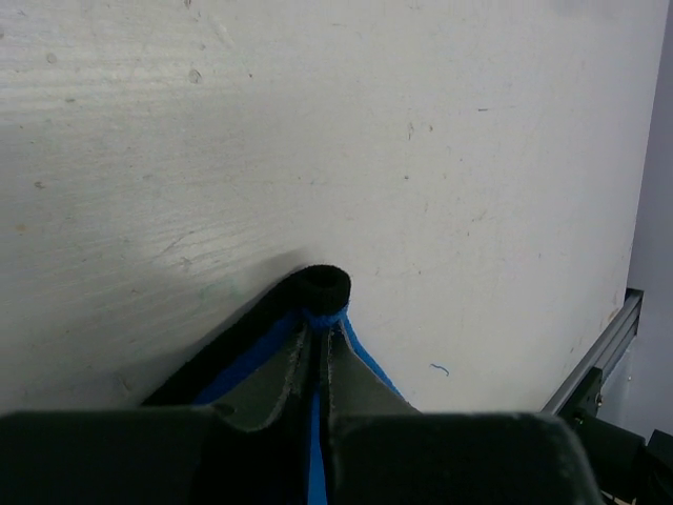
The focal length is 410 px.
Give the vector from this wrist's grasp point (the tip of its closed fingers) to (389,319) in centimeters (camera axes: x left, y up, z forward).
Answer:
(-3.0, -0.5, 4.5)

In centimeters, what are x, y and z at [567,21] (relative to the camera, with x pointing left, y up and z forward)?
(-14.8, 15.5, 26.8)

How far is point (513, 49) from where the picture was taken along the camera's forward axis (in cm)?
22.7

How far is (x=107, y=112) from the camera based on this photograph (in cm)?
9.9

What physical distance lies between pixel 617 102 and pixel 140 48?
420 millimetres

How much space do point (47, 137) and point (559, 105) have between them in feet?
0.992

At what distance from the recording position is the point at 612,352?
0.536 meters

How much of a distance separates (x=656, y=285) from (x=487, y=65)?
0.548 metres

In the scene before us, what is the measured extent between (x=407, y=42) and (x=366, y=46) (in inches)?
0.99

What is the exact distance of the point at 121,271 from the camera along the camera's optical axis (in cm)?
10.8

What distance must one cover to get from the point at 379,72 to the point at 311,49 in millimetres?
34

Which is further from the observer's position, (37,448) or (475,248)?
(475,248)

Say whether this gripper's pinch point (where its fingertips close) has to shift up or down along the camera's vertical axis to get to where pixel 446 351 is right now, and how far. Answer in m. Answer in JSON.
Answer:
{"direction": "down", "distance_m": 0.031}

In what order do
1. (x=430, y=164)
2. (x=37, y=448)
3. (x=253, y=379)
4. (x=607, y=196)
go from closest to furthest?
(x=37, y=448), (x=253, y=379), (x=430, y=164), (x=607, y=196)

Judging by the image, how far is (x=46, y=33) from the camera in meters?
0.089

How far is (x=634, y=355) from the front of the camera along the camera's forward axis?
63.3cm

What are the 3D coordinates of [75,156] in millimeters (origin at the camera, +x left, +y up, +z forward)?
(64, 24, 96)

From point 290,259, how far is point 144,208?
0.052 meters

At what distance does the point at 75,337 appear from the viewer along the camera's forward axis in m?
0.103

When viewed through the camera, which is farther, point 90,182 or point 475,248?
point 475,248

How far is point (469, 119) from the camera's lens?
0.209 meters

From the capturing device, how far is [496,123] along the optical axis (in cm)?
22.9

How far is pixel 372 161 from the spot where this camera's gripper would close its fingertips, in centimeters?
6.8

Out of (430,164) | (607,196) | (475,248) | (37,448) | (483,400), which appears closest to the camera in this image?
(37,448)

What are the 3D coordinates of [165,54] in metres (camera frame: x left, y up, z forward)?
(0.046, 0.053, 0.106)

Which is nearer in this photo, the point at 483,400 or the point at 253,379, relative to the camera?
the point at 253,379

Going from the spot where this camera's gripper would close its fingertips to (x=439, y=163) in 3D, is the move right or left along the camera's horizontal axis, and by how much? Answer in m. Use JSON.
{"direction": "right", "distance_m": 0.054}
